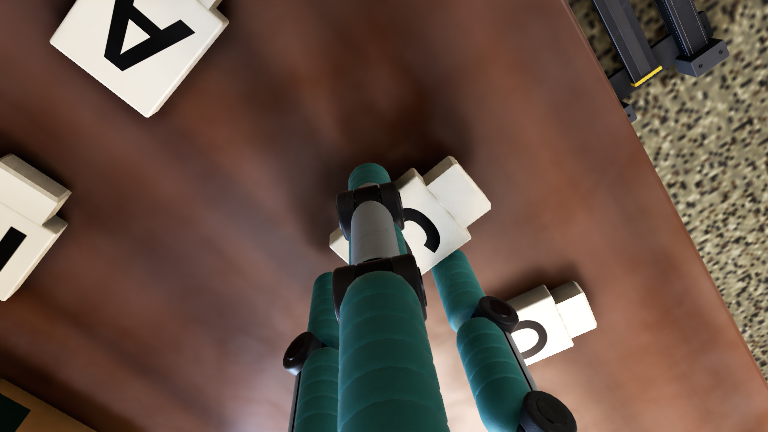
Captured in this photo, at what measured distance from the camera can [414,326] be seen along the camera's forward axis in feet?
0.250

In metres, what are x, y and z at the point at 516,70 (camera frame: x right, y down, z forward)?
(0.050, -0.055, 0.171)

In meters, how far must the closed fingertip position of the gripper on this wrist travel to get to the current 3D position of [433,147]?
0.050

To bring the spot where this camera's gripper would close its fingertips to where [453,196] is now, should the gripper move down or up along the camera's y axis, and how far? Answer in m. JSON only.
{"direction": "up", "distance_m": 0.025}

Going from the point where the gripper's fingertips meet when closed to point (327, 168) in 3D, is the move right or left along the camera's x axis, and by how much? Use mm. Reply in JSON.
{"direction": "left", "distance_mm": 24}

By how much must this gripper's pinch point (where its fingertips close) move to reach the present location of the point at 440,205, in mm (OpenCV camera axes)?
(21, -22, -3)

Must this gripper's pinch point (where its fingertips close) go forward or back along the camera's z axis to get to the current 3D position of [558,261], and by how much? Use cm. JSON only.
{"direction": "forward", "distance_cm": 3.8}

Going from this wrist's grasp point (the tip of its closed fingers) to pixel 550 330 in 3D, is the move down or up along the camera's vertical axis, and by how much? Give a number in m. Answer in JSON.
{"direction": "down", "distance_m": 0.037}

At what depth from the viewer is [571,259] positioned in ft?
0.699

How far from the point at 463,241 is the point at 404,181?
0.035 metres

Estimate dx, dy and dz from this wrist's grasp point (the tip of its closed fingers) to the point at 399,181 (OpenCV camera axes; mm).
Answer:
(5, -31, -2)

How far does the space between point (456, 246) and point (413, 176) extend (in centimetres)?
3.5

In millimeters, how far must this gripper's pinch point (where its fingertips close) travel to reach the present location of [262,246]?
59

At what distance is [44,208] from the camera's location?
0.565 feet

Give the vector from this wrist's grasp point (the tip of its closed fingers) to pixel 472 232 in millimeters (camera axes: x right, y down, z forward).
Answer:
(39, -11, 27)

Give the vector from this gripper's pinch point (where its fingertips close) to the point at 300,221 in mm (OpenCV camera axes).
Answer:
(-36, -16, 19)

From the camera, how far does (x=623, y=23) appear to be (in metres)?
0.888

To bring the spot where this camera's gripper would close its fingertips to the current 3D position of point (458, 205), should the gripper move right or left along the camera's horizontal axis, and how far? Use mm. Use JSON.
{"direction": "right", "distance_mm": 27}

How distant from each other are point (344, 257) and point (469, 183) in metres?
0.056

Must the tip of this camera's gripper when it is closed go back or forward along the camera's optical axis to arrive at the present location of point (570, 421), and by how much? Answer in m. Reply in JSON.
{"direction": "back", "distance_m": 0.057}
